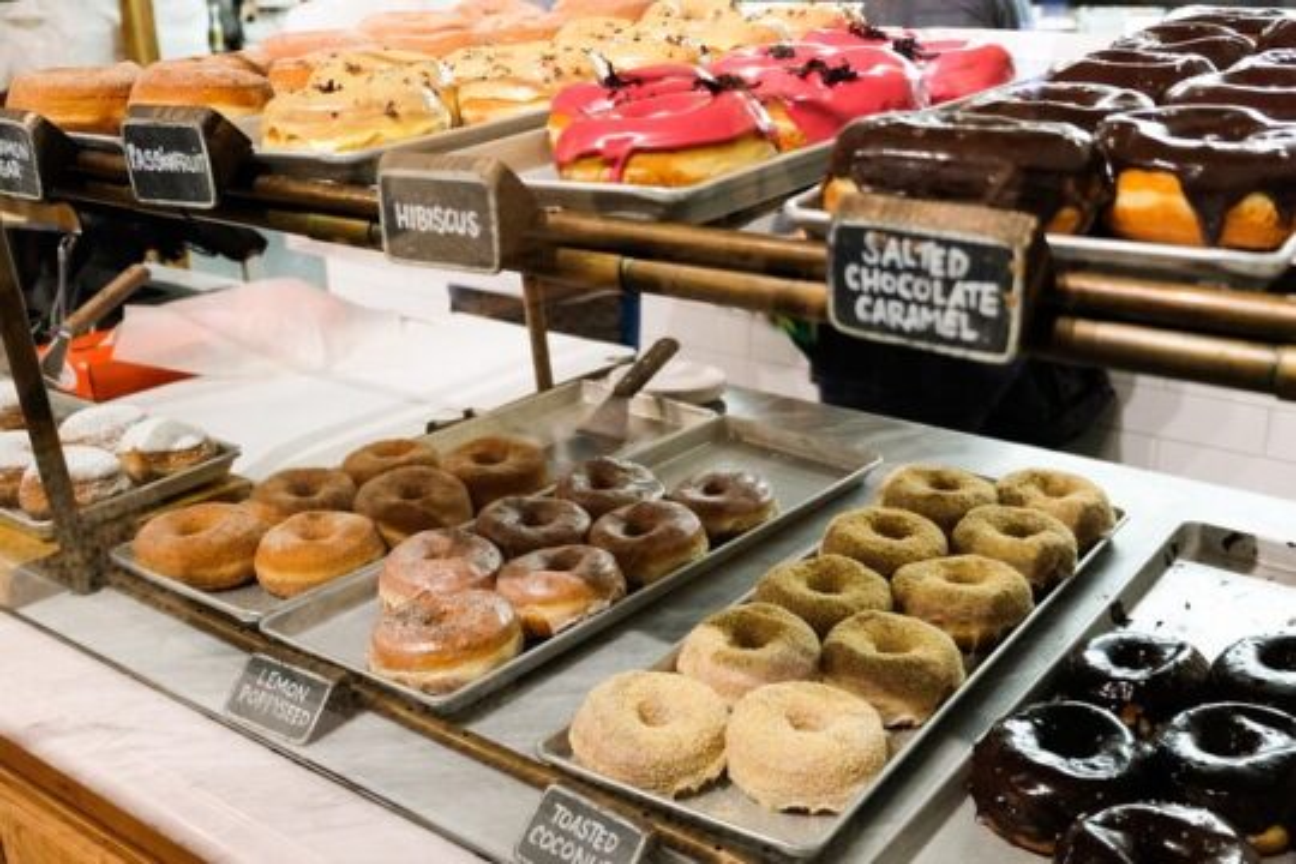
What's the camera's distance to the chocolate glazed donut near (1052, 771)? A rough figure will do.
The chocolate glazed donut near (1052, 771) sits about 1.08 metres away.
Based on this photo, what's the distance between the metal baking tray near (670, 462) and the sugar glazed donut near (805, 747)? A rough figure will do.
0.49 metres or so.
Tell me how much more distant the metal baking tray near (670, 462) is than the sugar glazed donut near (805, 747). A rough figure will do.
Roughly 0.47 metres farther from the camera.
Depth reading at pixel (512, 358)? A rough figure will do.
1.92 metres.
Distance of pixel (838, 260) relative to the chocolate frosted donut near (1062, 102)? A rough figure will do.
It comes to 0.22 metres.
